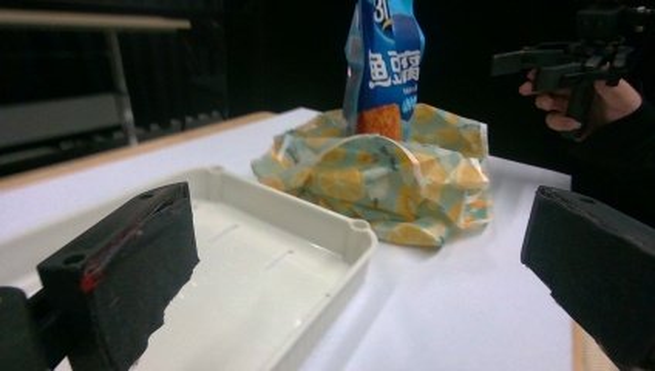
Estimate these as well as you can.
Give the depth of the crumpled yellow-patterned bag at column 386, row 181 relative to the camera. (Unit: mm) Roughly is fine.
Around 298mm
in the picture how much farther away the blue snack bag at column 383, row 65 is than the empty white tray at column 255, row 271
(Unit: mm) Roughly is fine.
Around 89mm
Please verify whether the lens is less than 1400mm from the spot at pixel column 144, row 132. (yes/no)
No
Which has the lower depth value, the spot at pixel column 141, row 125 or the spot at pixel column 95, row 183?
The spot at pixel column 95, row 183
